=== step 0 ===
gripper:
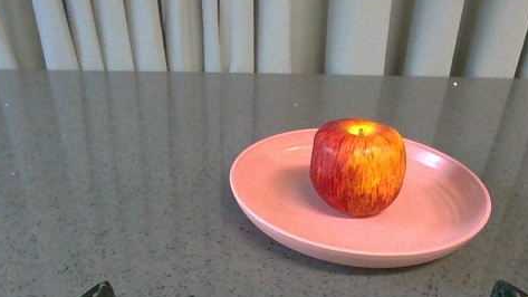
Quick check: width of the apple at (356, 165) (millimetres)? 65
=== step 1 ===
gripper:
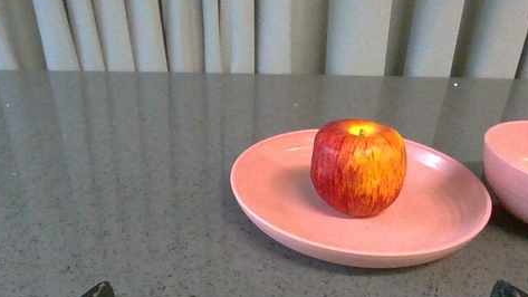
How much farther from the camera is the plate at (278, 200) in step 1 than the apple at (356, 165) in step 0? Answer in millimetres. 59
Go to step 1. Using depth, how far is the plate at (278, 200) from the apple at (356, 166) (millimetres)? 79
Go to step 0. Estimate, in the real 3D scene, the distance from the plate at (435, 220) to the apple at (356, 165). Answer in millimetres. 86
